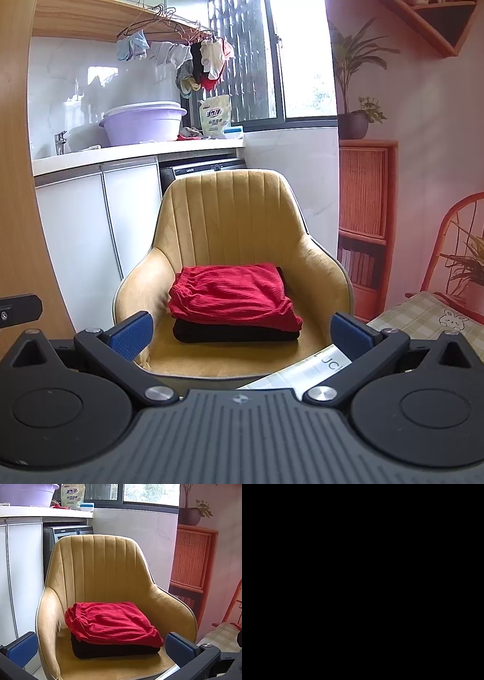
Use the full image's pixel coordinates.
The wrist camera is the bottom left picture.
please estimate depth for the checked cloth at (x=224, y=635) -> Roughly 73.9 centimetres.
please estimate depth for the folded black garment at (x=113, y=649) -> Roughly 63.7 centimetres.
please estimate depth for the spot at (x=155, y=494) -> Roughly 150.9 centimetres.
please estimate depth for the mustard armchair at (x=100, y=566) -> Roughly 89.9 centimetres.
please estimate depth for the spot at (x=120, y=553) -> Roughly 90.7 centimetres.
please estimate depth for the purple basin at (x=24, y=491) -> Roughly 117.9 centimetres.
